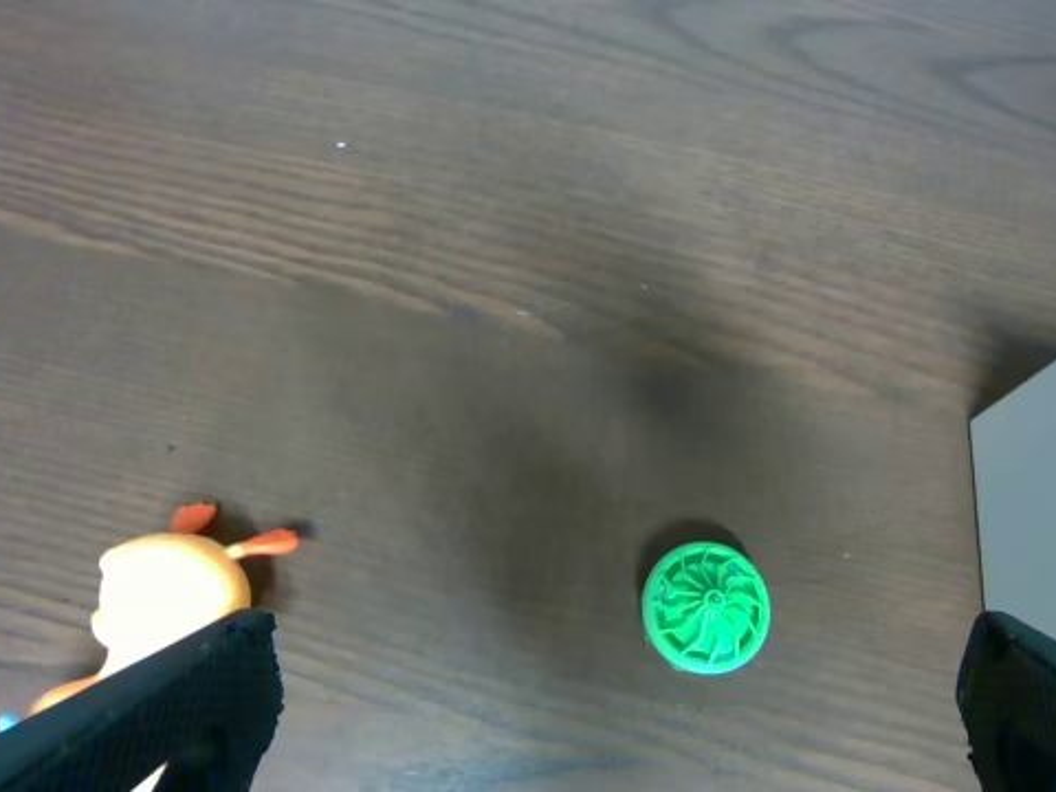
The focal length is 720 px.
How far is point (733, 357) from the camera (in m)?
0.363
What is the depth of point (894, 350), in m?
0.372
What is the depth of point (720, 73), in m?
0.443
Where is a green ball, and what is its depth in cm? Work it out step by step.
Location: (705, 586)
Endpoints: (706, 542), (706, 674)
Size in the image = 674 - 542 = 132 px
Actual size ≈ 5.1 cm
Depth = focal length × actual size / size in the image = 720 × 5.1 / 132 = 27.8 cm
